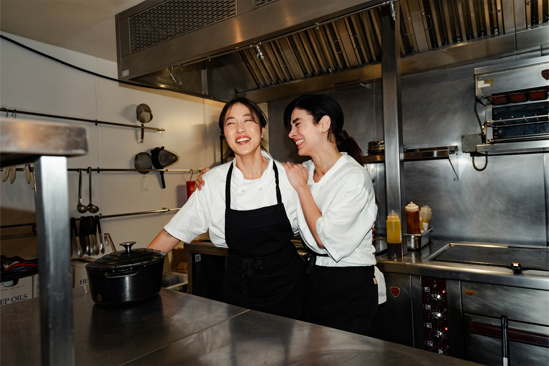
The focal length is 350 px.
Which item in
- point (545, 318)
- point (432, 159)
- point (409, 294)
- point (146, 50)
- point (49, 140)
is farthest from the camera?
point (432, 159)

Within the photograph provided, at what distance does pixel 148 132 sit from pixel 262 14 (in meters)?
2.26

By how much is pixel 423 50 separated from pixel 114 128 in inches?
112

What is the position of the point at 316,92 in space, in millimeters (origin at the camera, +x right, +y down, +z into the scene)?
(432, -936, 3646)

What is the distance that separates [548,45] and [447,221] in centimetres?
145

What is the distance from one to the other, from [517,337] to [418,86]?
6.73 ft

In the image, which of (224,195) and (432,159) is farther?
(432,159)

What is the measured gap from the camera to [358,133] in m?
3.41

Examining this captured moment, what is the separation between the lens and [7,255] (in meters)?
2.78

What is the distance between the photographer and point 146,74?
2533 mm

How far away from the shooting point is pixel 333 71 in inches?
118

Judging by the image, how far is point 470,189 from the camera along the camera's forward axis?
9.30 ft

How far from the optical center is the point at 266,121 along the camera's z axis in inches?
74.1

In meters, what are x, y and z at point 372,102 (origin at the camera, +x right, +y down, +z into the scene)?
(0.92, -0.76, 3.31)

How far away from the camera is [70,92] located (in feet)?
10.4

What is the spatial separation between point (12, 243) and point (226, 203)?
2.17 m

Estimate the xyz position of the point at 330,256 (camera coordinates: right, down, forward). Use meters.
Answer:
(0.26, 0.35, 1.66)

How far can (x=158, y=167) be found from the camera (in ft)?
12.4

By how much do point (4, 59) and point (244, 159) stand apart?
7.80 ft

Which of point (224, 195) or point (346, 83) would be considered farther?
point (346, 83)

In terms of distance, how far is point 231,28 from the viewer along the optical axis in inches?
81.8

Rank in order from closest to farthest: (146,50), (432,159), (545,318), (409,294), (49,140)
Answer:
(49,140) < (545,318) < (409,294) < (146,50) < (432,159)

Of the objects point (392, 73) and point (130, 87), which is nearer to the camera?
point (392, 73)
